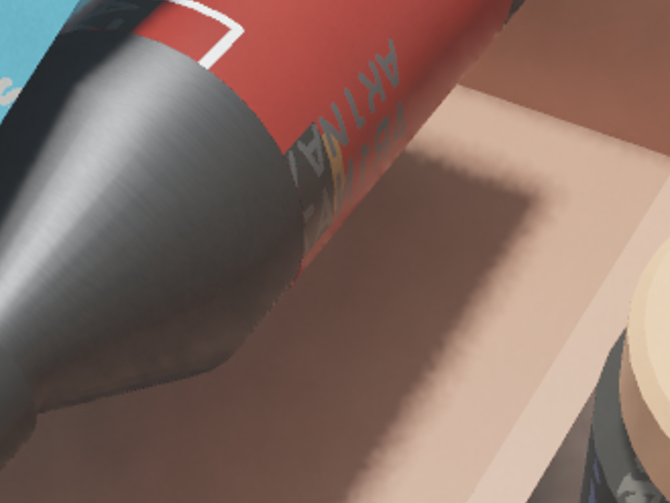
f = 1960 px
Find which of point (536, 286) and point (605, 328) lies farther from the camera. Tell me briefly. I think point (536, 286).
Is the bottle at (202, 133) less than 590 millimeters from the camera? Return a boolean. true
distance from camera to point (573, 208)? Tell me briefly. 465 millimeters, roughly.
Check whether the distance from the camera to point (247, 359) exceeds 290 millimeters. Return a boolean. true
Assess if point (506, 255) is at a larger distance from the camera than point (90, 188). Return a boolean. true
